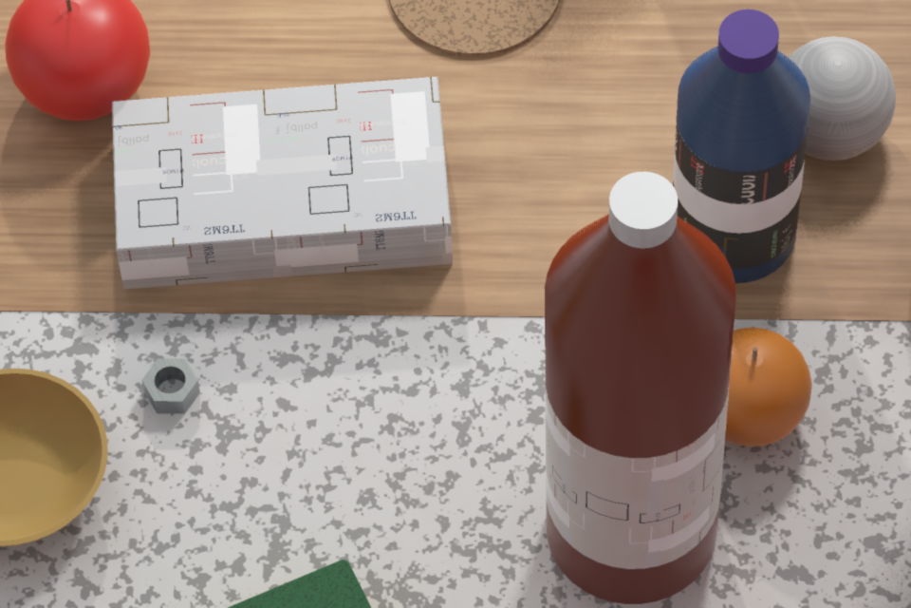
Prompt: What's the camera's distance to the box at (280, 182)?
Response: 189cm

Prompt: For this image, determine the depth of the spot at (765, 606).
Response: 179cm

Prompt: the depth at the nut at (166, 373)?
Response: 187cm

